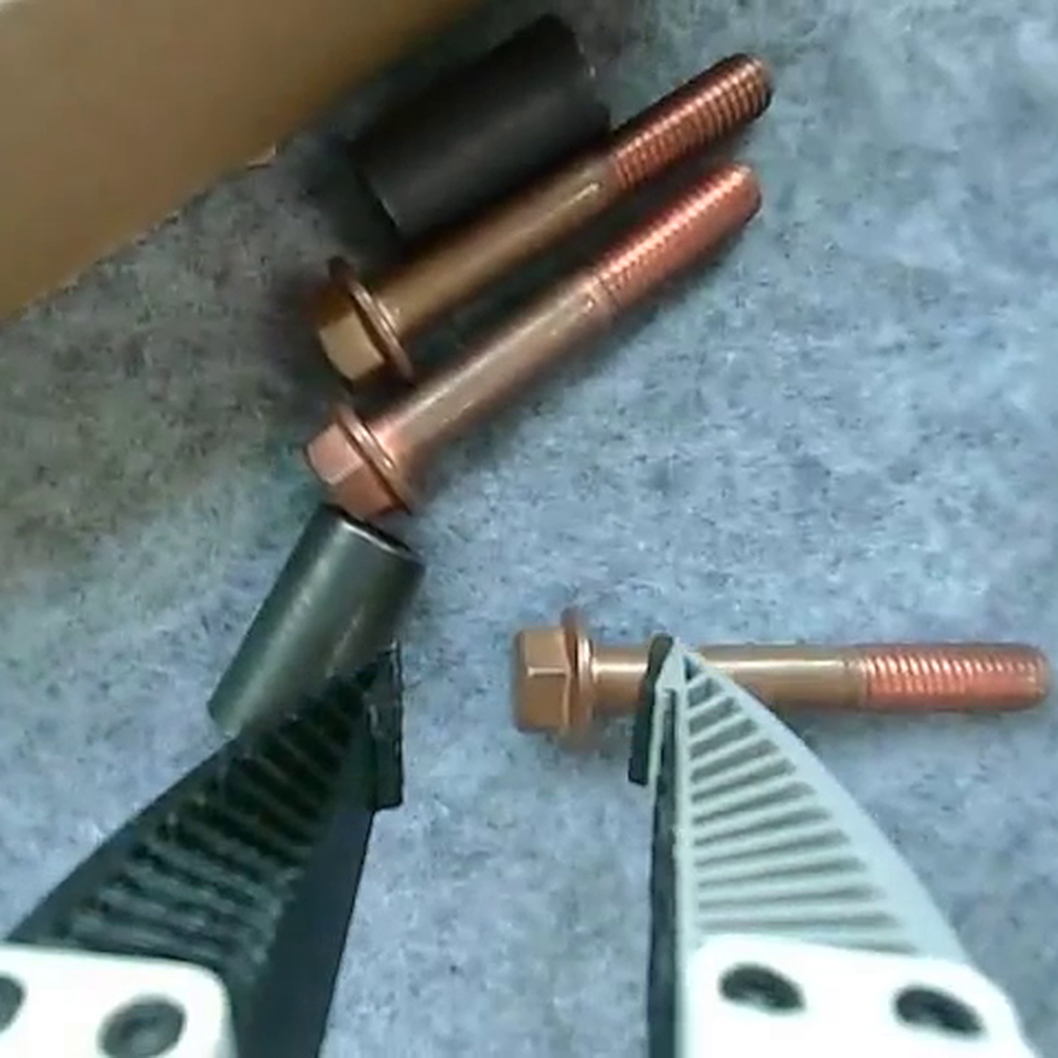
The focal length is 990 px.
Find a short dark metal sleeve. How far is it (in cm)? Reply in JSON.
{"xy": [508, 115], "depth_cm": 13.2}
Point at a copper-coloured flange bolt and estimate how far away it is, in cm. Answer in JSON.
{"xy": [371, 461], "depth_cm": 13.1}
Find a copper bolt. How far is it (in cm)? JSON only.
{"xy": [576, 682], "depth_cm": 13.3}
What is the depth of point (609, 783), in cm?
14.6
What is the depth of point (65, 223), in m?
0.132
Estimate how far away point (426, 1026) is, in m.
0.148
